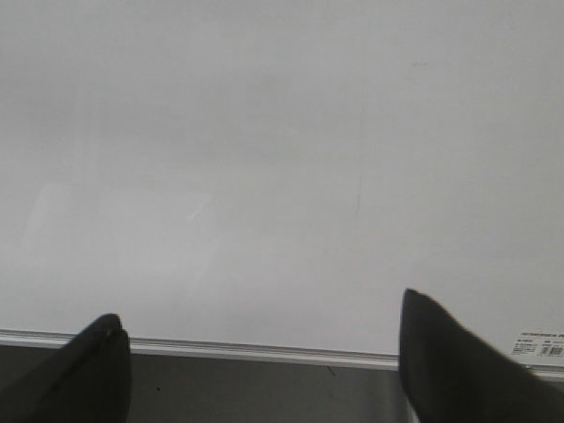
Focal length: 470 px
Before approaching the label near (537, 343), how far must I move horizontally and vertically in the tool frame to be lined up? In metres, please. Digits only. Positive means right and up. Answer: 0.23, -0.16
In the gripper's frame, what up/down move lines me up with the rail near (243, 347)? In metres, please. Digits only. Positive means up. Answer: -0.17
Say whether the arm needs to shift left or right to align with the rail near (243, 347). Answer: left
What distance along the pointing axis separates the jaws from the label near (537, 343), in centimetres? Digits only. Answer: 23
